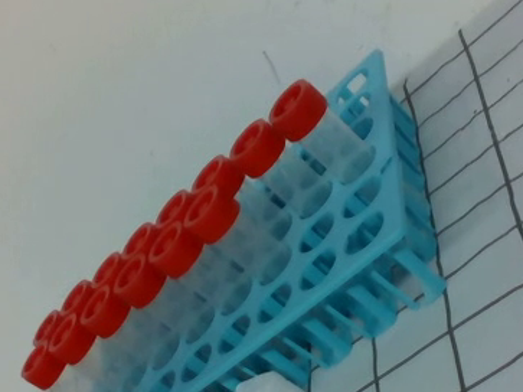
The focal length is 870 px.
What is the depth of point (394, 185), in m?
0.414
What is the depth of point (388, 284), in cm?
42.0
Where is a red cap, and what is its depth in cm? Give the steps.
Pixel: (298, 108)
Endpoints: (277, 130), (317, 91)
Size in pixels = sqrt((317 - 277)^2 + (130 - 91)^2) = 56 px
Real size ≈ 2.7 cm
Distance from the camera = focal length * real size / size in pixels = 870 * 2.7 / 56 = 41.9 cm
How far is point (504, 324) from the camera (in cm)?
37.4
